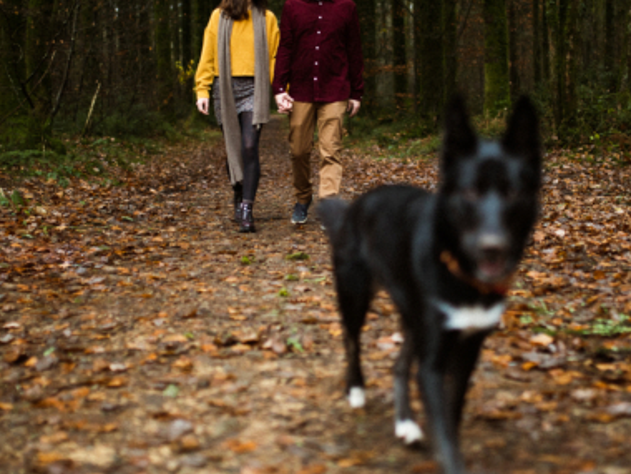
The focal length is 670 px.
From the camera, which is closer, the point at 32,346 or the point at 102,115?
the point at 32,346

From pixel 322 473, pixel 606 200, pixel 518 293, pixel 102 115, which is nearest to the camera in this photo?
pixel 322 473

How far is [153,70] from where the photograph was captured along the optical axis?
24.6 meters

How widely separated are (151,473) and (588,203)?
282 inches

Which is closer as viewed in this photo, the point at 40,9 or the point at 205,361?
the point at 205,361

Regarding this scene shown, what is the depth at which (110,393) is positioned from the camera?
3972mm

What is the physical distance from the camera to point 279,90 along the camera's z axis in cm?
765

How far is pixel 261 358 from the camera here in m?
4.37

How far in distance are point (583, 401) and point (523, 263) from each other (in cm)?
291

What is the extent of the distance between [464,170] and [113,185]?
10.5m

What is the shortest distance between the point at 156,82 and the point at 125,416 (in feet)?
69.8

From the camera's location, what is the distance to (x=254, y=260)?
6842 millimetres

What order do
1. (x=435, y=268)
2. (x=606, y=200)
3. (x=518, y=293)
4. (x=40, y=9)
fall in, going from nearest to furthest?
(x=435, y=268) < (x=518, y=293) < (x=606, y=200) < (x=40, y=9)

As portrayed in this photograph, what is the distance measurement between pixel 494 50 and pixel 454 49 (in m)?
2.75

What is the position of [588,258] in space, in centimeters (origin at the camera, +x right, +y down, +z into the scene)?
(263, 21, 626)

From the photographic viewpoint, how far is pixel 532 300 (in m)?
5.21

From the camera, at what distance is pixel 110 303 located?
5.66 m

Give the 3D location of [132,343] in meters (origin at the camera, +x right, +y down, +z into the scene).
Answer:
(-1.25, 0.72, 4.71)

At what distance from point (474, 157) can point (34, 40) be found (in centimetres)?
1341

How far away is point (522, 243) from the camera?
2.34 metres

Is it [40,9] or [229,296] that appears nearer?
[229,296]

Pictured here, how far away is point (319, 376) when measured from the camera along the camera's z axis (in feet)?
13.2

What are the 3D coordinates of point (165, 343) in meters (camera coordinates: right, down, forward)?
(-1.02, 0.72, 4.69)
